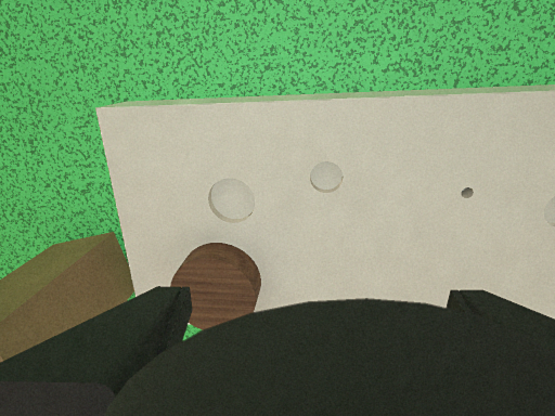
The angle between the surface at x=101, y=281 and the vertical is 0°.
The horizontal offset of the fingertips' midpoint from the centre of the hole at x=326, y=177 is 0.8 in.
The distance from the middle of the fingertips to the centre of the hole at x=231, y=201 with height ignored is 1.5 in.
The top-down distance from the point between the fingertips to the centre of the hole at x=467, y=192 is 2.2 in.
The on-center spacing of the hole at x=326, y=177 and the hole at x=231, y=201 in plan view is 1.6 in.
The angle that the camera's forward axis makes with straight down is 22°.
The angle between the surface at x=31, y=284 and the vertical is 0°.
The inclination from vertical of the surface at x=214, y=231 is 90°.
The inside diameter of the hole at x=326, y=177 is 0.5 in.
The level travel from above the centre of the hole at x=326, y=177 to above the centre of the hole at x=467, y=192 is 2.1 in.
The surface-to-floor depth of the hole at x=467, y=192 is 0.3 in.
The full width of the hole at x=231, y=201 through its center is 0.8 in.
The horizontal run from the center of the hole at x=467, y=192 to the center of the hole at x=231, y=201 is 3.6 in.
